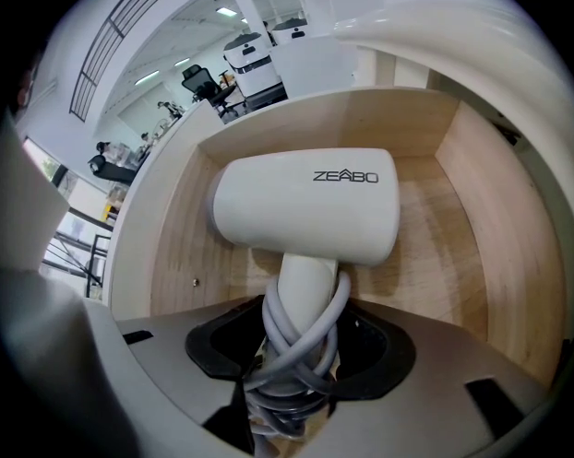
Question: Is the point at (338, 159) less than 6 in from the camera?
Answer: yes

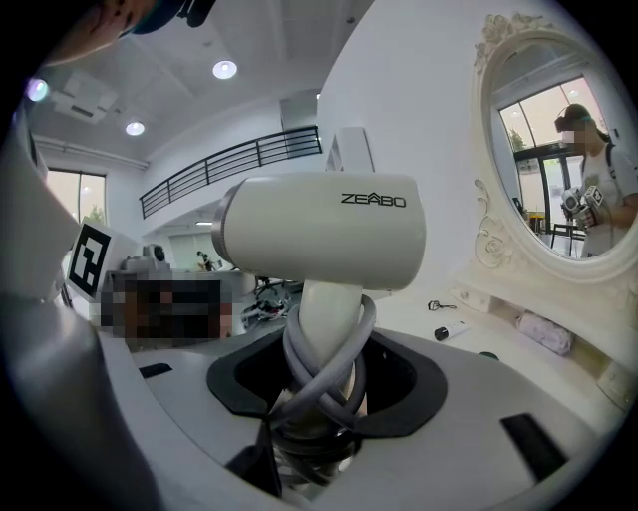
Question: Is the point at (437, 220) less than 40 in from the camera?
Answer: yes

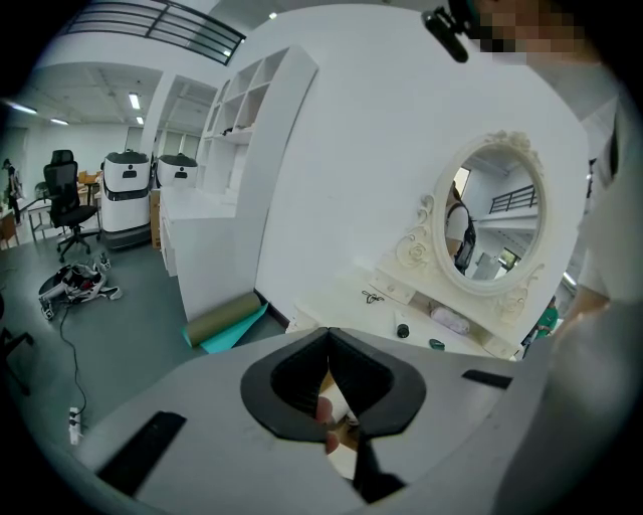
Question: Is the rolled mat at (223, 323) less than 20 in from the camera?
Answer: no

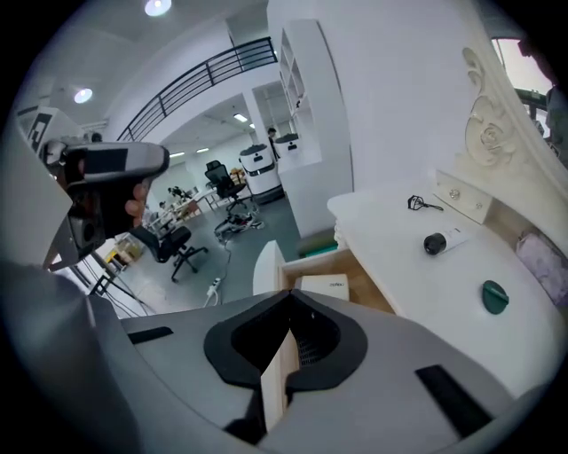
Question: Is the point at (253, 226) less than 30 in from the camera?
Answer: no

